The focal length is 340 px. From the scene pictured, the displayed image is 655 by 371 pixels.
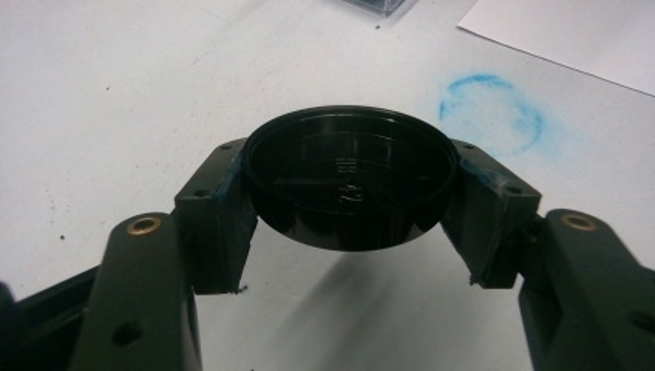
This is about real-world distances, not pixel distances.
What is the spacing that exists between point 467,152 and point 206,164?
0.074 meters

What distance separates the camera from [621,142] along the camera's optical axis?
144 mm

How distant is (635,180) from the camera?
5.37 inches

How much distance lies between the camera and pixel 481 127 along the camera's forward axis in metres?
0.157

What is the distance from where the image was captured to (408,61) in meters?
0.182

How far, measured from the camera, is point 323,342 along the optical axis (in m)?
0.125

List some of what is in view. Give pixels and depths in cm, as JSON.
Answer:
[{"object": "round black cap", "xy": [351, 178], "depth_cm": 10.7}]

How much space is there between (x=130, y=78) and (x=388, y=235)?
202 millimetres

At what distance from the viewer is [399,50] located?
0.186 m

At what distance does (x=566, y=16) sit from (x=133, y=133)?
0.805 feet

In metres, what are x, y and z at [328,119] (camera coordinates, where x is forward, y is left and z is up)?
(0.109, 0.000, 0.021)

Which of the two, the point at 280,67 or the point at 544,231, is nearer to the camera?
the point at 544,231

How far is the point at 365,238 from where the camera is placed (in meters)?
0.080

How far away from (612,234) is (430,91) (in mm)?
118

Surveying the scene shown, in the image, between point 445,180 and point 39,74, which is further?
point 39,74

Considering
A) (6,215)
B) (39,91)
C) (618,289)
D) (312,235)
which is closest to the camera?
(618,289)

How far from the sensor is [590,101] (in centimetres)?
15.6

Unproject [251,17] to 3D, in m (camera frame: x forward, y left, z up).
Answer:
(0.217, 0.050, 0.109)
